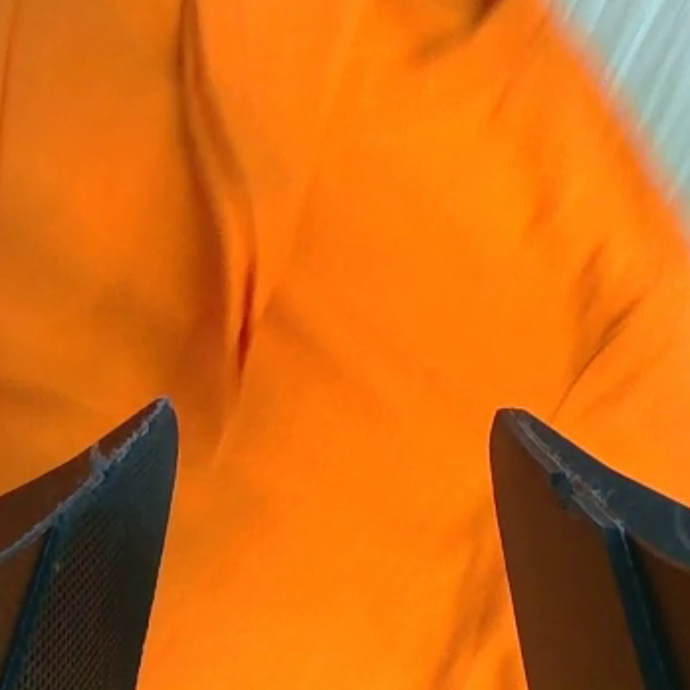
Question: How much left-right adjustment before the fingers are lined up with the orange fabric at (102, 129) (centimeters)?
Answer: 6.3 left

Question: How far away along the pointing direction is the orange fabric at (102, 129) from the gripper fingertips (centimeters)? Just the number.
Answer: 8.9

